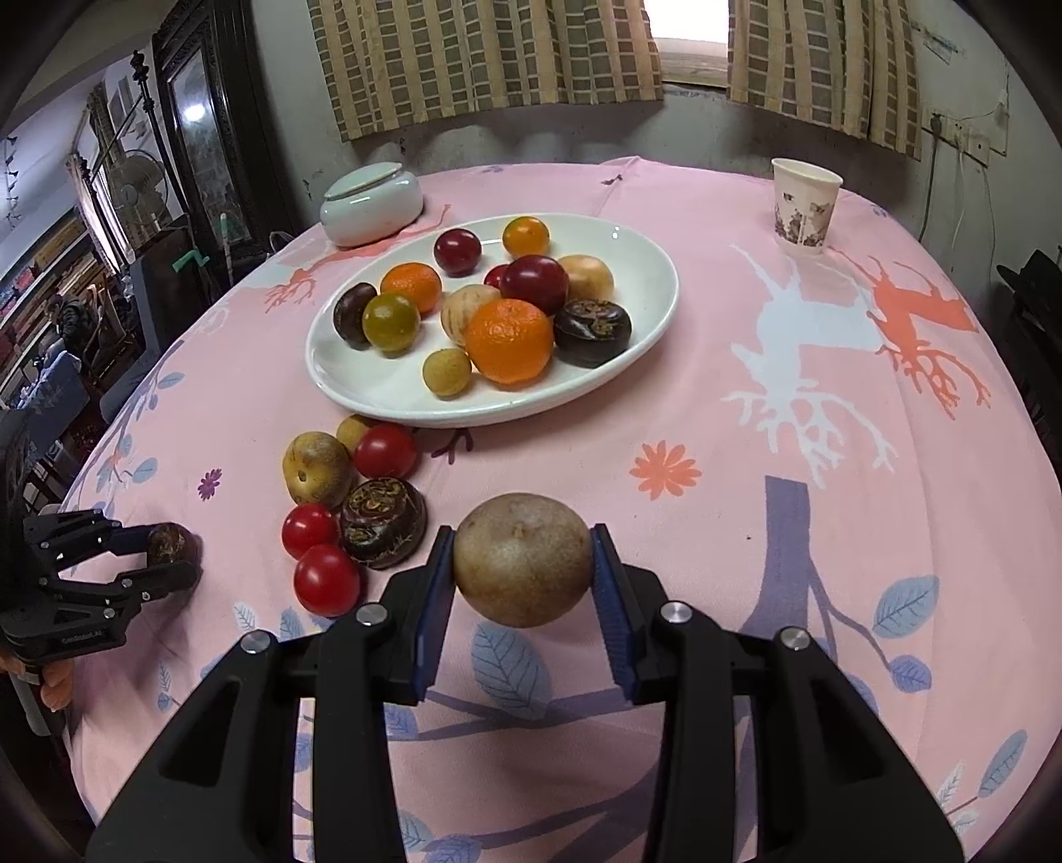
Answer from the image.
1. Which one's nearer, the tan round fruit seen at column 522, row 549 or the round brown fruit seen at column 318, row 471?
the tan round fruit
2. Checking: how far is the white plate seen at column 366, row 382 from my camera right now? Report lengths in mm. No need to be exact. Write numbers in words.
two hundred forty-six millimetres
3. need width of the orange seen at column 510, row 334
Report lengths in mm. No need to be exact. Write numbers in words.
forty-six millimetres
